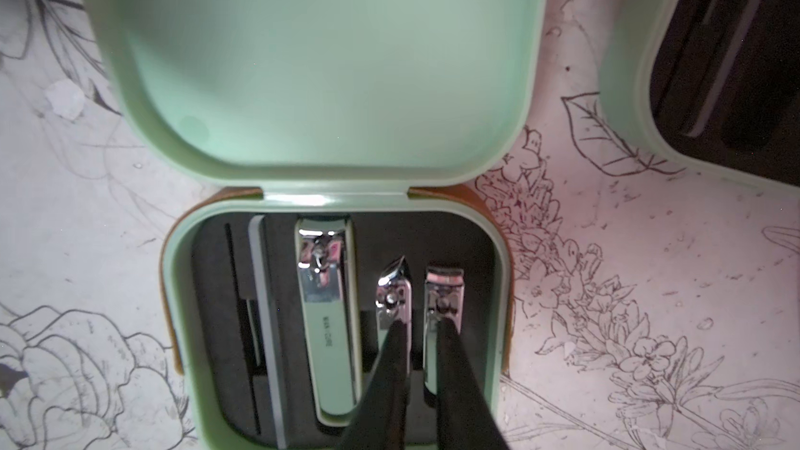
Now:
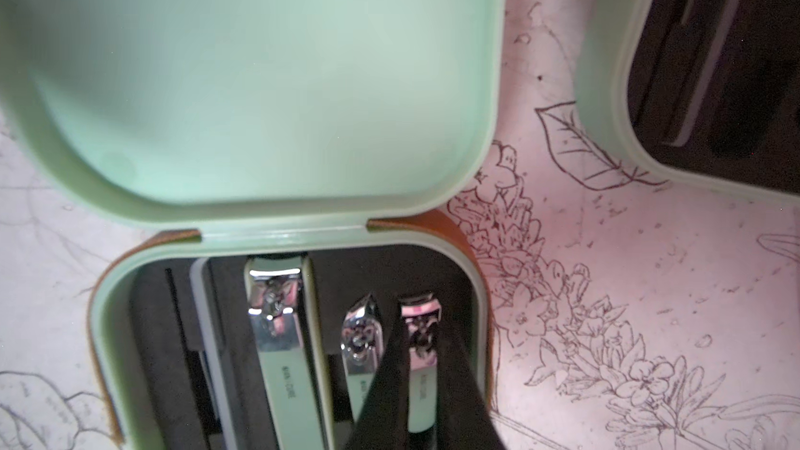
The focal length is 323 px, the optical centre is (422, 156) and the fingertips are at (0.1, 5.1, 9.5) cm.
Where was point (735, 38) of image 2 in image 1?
[753, 38]
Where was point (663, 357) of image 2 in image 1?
[666, 337]
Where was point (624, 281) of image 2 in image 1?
[634, 263]
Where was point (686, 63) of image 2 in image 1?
[705, 60]
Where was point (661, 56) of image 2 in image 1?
[682, 52]
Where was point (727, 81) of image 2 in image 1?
[742, 78]
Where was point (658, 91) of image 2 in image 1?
[678, 84]
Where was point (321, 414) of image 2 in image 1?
[352, 364]
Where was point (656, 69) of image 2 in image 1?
[677, 64]
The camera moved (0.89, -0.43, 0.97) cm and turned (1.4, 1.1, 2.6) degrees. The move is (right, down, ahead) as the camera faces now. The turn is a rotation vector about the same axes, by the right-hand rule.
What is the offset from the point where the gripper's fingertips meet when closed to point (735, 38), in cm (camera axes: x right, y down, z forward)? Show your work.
Same point in image 1: (753, 38)
Lens distortion: small
Without the rotation = (753, 38) rotated by (-1.4, -1.1, -2.6) degrees = (732, 35)
Shift in x = 732 − 735 = -3 px, too small to triangulate
Estimated depth ≈ 8.6 cm
Right of the camera ≈ 8.4 cm
Down from the camera ≈ -3.0 cm
From the fingertips = (right, down, depth) − fingertips = (8.4, -3.0, 8.6) − (0.1, 5.1, 9.5) = (8.3, -8.1, -0.9) cm
If I closed now, would that point be between the fingertips? no
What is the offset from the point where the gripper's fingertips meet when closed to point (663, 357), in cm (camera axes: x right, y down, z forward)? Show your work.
Same point in image 1: (666, 337)
Lens distortion: small
Without the rotation = (666, 337) rotated by (-1.4, -1.1, -2.6) degrees = (668, 334)
Shift in y = 334 − 357 = -23 px
Pixels from centre = 334 − 156 = 178 px
Depth = (focal length × move down − pixels from centre × move ahead) / shift = (323 × (-0.43) − 178 × 0.97) / (-23) = (-138.89 − 172.66) / (-23) = -311.55 / (-23) = 13.5 cm
Right of the camera ≈ 10.1 cm
Down from the camera ≈ 7.8 cm
From the fingertips = (right, down, depth) − fingertips = (10.1, 7.8, 13.5) − (0.1, 5.1, 9.5) = (10.0, 2.7, 4.0) cm
If I closed now, would that point be between the fingertips? no
